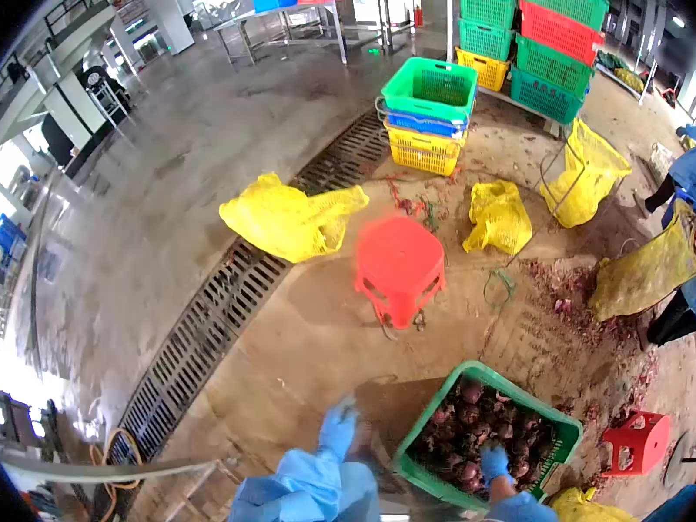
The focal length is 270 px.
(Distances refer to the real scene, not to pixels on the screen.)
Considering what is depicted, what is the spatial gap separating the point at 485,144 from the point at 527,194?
0.430m

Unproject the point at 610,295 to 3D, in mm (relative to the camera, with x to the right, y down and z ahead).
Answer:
(1162, 151, 745)

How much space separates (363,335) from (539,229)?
986 mm

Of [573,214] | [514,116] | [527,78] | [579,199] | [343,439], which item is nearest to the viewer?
[343,439]

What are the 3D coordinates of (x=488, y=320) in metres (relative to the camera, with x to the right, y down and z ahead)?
(0.575, 0.244, 0.975)

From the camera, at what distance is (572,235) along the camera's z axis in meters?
0.989

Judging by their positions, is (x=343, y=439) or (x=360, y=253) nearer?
(x=343, y=439)

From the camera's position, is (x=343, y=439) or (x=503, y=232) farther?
(x=503, y=232)

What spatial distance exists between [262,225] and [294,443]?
93.8 centimetres

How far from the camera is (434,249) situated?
0.846 metres

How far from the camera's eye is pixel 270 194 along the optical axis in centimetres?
106.4

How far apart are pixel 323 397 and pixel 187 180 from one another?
1.711m

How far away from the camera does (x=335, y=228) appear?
1.140m

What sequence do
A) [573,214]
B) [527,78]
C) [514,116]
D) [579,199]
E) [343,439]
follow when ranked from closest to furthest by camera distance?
[343,439] < [579,199] < [573,214] < [527,78] < [514,116]

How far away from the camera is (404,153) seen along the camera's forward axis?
4.252 feet

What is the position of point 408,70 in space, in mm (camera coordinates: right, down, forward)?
(341, -1116, 1243)

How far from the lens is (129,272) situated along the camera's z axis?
1399 mm

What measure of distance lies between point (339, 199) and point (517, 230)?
2.628 ft

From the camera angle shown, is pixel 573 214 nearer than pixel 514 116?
Yes

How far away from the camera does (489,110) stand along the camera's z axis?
60.52 inches

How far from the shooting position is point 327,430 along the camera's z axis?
0.461 meters

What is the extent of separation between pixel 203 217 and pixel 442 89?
164.3 centimetres

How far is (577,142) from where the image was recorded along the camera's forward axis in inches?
22.82
